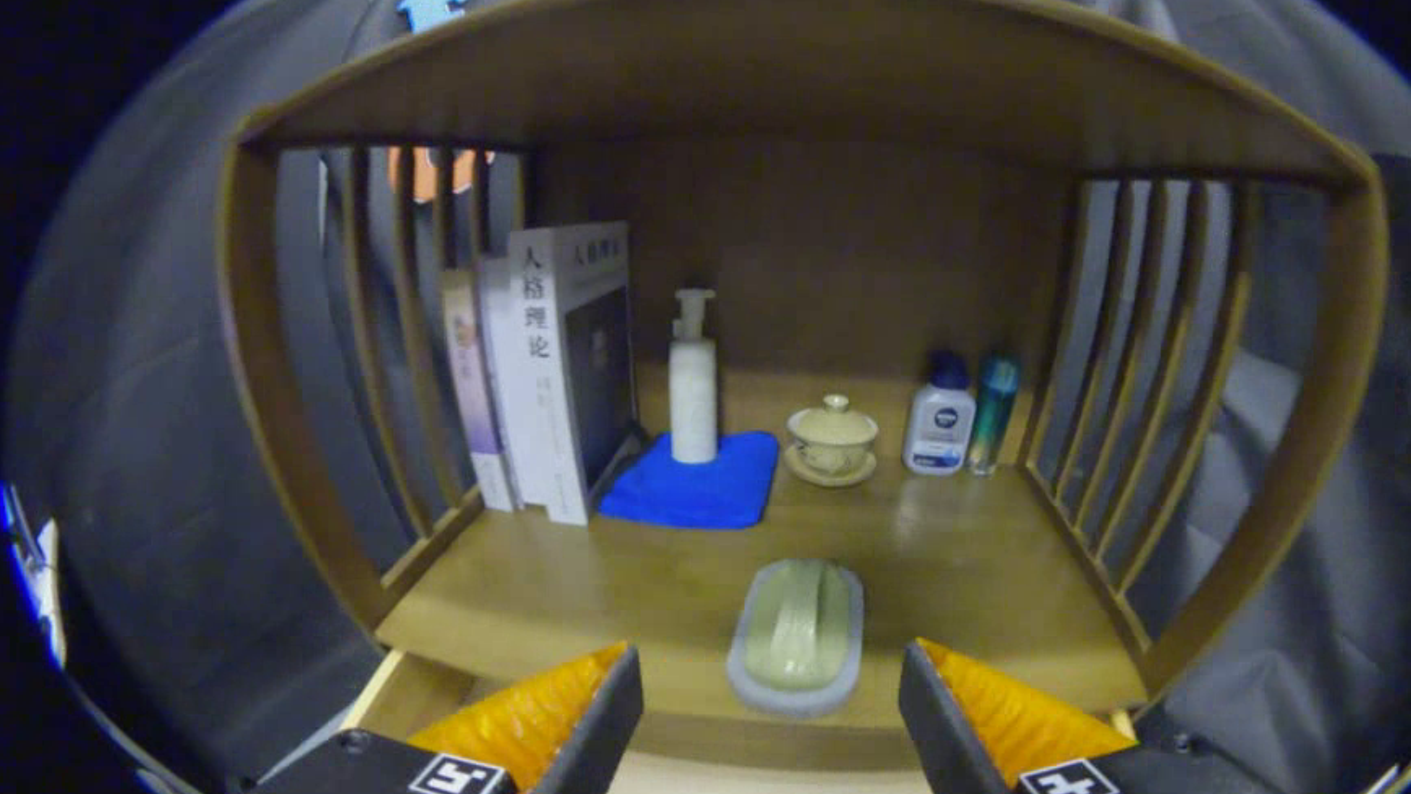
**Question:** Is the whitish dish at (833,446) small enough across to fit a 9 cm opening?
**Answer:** Yes

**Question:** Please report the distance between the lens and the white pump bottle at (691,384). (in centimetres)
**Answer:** 48.0

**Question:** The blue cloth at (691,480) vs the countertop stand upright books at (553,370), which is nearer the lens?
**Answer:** countertop stand upright books

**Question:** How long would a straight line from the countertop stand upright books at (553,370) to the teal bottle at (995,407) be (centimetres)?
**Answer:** 40.7

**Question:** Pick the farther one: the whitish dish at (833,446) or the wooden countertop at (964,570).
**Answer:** whitish dish

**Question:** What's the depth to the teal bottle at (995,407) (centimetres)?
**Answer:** 49.6

